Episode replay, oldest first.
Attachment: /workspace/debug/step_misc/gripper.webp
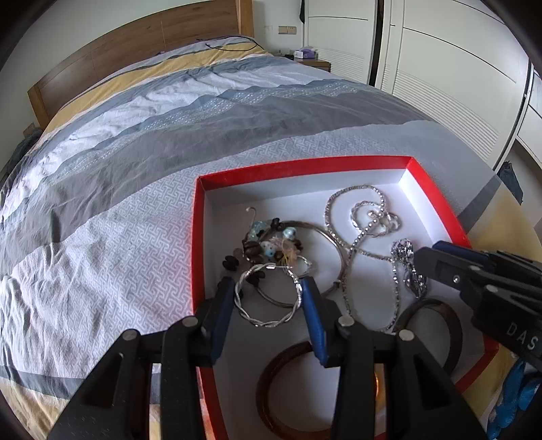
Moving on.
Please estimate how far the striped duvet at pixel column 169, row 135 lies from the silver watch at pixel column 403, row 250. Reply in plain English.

The estimated distance from the silver watch at pixel column 403, row 250 to the striped duvet at pixel column 169, row 135 is 32.5 cm.

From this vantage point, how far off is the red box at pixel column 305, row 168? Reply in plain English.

The z-distance from the camera to the red box at pixel column 305, row 168 is 16.0 cm.

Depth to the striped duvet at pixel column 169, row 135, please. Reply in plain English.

In this image, the depth of the striped duvet at pixel column 169, row 135 is roughly 26.5 cm.

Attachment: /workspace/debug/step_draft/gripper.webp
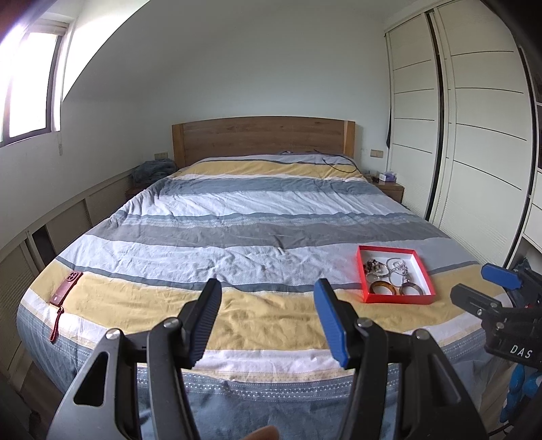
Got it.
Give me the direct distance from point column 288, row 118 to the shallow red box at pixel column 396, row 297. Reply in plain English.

The Euclidean distance from point column 288, row 118 to the shallow red box at pixel column 396, row 297 measures 185.9 cm.

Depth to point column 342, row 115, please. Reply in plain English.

The distance from the camera to point column 342, row 115 is 182.1 cm.

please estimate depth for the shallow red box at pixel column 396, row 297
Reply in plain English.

From the lens, the shallow red box at pixel column 396, row 297 is about 40.5 cm away.

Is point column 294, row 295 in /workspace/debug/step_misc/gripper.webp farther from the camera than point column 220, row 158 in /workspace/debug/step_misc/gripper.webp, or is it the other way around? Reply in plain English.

Between point column 294, row 295 in /workspace/debug/step_misc/gripper.webp and point column 220, row 158 in /workspace/debug/step_misc/gripper.webp, the object deeper in the scene is point column 220, row 158 in /workspace/debug/step_misc/gripper.webp.

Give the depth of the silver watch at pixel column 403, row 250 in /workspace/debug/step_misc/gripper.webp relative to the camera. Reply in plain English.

Seen from the camera, the silver watch at pixel column 403, row 250 in /workspace/debug/step_misc/gripper.webp lies at a depth of 14.1 cm.

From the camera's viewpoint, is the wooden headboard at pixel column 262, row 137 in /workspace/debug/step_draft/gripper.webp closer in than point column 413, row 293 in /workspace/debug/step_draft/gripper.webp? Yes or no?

No.

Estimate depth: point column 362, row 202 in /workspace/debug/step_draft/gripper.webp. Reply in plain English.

The distance between the camera and point column 362, row 202 in /workspace/debug/step_draft/gripper.webp comes out to 104.6 cm.

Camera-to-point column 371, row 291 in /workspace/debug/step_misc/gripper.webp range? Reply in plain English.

Judging by eye, point column 371, row 291 in /workspace/debug/step_misc/gripper.webp is 13.3 cm from the camera.

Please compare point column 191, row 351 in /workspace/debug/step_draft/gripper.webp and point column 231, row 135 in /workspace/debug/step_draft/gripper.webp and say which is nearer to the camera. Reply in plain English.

Weighing point column 191, row 351 in /workspace/debug/step_draft/gripper.webp against point column 231, row 135 in /workspace/debug/step_draft/gripper.webp for camera distance, the nearer is point column 191, row 351 in /workspace/debug/step_draft/gripper.webp.

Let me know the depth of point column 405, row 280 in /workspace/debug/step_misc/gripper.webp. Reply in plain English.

Along the camera's viewing axis, point column 405, row 280 in /workspace/debug/step_misc/gripper.webp is 13.3 cm out.

